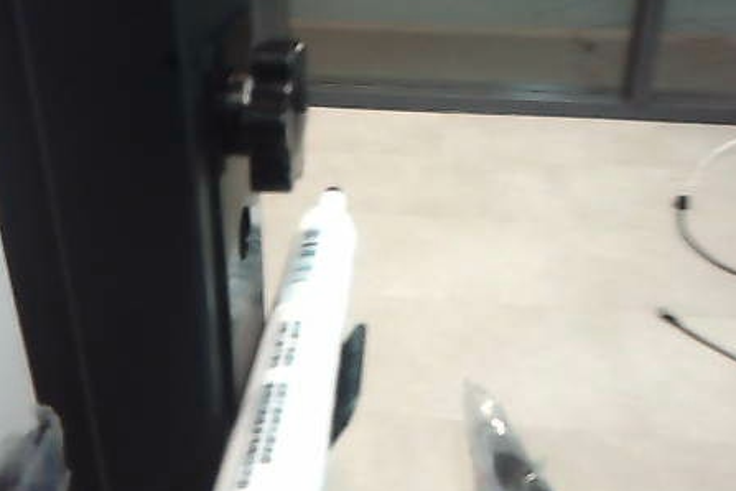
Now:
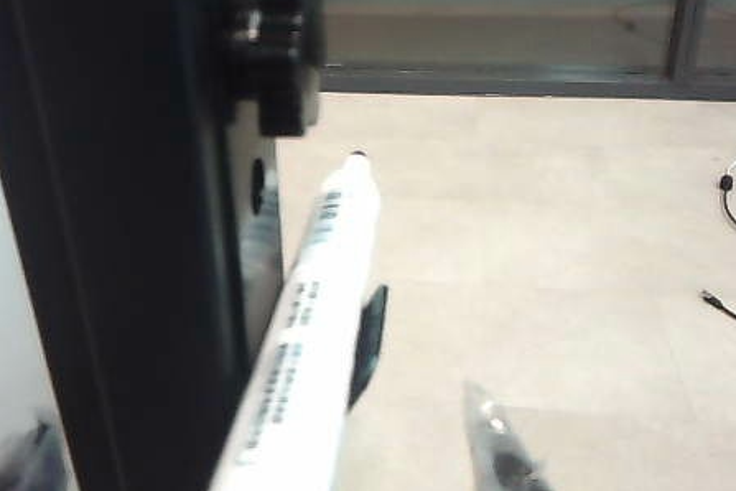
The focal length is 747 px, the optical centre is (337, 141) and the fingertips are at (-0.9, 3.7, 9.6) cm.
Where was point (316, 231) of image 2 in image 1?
[297, 269]
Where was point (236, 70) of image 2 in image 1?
[230, 128]
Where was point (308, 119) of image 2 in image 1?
[295, 173]
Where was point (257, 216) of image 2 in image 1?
[244, 259]
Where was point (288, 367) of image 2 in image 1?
[274, 407]
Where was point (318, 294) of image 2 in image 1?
[300, 333]
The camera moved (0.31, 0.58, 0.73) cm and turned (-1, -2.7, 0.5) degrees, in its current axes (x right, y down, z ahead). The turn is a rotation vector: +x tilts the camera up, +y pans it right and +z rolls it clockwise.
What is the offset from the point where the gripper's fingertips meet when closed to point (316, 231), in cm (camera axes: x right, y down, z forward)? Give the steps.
In image 1: (297, 269)
Lens distortion: small
Corrected for the turn = (297, 269) rotated by (1, 2.7, -0.5) degrees = (333, 256)
Disparity in y = 256 - 231 = 25 px
Pixels from centre = 256 - 141 = 115 px
Depth = (focal length * move down - pixels from centre * move ahead) / disparity = (747 * 0.58 - 115 * 0.73) / 25 = (433.26 - 83.95) / 25 = 349.31 / 25 = 14.0 cm
Right of the camera = (x - centre x) * depth / focal length = (316 - 337) * 14.0 / 747 = -0.4 cm
Down from the camera = (y - centre y) * depth / focal length = (231 - 141) * 14.0 / 747 = 1.7 cm
From the fingertips = (right, down, depth) - fingertips = (-0.4, 1.7, 14.0) - (-0.9, 3.7, 9.6) = (0.5, -2.0, 4.4) cm
If I closed now, would that point be between the fingertips? no
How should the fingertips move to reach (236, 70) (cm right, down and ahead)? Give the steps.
In image 1: (230, 128)
Lens distortion: small
Corrected for the turn = (230, 128) rotated by (1, 2.7, -0.5) degrees = (266, 116)
Disparity in y = 116 - 70 = 46 px
Pixels from centre = 116 - 141 = -25 px
Depth = (focal length * move down - pixels from centre * move ahead) / disparity = (747 * 0.58 - (-25) * 0.73) / 46 = (433.26 - (-18.25)) / 46 = 451.51 / 46 = 9.8 cm
Right of the camera = (x - centre x) * depth / focal length = (236 - 337) * 9.8 / 747 = -1.3 cm
Down from the camera = (y - centre y) * depth / focal length = (70 - 141) * 9.8 / 747 = -0.9 cm
From the fingertips = (right, down, depth) - fingertips = (-1.3, -0.9, 9.8) - (-0.9, 3.7, 9.6) = (-0.4, -4.6, 0.2) cm
If I closed now, would that point be between the fingertips? no
